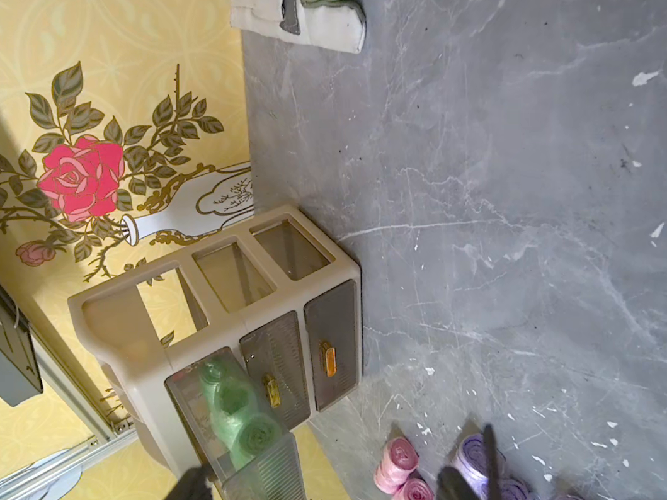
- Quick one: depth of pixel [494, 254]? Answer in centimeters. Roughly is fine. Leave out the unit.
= 31
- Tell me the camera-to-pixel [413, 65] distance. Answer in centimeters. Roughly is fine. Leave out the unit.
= 30
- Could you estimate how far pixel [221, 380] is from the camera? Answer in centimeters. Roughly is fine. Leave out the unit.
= 38
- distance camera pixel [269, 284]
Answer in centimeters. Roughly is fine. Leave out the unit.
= 46
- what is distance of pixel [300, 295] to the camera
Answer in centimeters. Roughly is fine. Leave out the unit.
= 44
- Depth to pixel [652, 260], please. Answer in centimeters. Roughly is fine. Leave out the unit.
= 22
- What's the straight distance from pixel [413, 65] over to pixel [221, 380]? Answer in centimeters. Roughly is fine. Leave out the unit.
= 29
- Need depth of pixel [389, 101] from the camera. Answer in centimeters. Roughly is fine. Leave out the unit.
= 34
